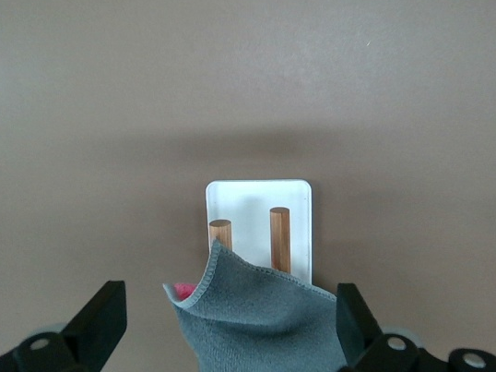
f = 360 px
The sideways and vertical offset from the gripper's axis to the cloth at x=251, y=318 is 0.7 centimetres right and 5.2 centimetres down.
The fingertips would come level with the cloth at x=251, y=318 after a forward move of 6.7 centimetres.
